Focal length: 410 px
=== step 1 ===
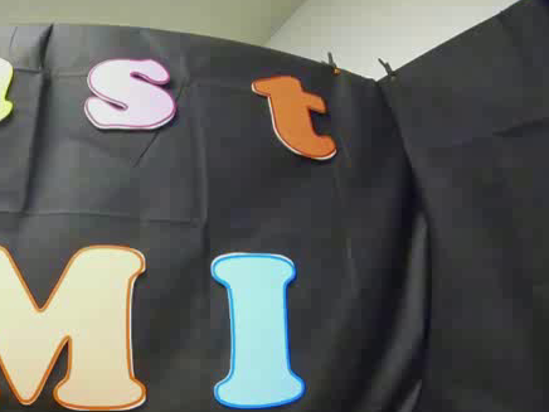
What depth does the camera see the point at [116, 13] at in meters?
1.826

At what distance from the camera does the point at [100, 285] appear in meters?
0.638

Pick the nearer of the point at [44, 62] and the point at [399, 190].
point at [44, 62]

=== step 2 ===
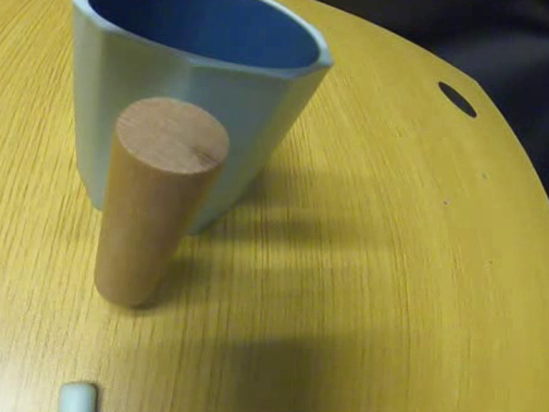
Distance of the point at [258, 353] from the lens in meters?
0.162

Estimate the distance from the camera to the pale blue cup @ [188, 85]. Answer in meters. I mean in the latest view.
0.106

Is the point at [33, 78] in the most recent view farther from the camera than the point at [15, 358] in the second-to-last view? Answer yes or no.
No

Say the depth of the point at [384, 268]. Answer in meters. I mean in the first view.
0.926

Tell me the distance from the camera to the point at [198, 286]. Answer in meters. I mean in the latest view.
0.166

